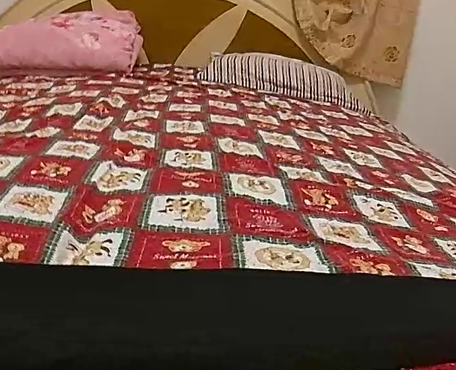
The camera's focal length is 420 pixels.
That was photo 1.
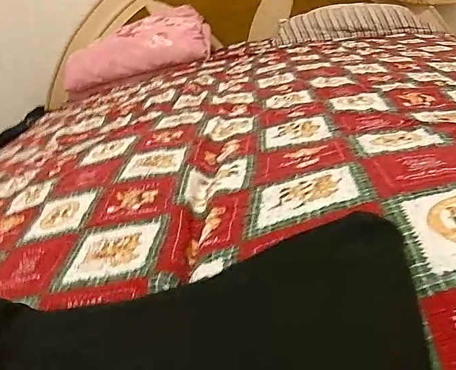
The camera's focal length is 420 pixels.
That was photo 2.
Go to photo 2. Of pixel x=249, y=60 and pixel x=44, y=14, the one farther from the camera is pixel x=44, y=14.
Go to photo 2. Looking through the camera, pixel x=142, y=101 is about 0.94 m away.
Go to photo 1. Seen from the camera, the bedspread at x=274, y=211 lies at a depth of 0.49 m.
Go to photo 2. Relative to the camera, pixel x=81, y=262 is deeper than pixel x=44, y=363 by 0.12 m.
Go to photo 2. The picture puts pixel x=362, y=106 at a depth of 0.49 m.
